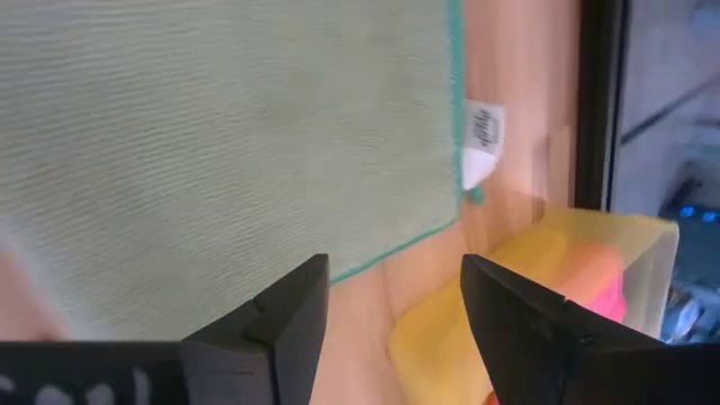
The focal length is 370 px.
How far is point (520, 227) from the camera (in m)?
0.248
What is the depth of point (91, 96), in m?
0.108
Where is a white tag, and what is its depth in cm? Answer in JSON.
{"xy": [484, 135], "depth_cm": 20.3}
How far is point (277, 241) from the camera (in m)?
0.154
